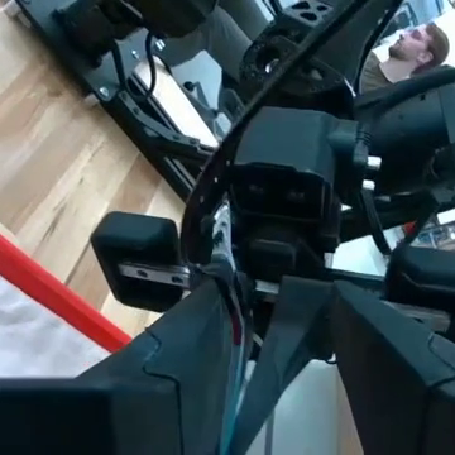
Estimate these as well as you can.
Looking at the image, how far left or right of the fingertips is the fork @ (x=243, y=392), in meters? 0.011 left
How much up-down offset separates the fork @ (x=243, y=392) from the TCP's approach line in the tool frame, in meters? 0.066 down
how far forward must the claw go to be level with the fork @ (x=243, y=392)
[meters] 0.041
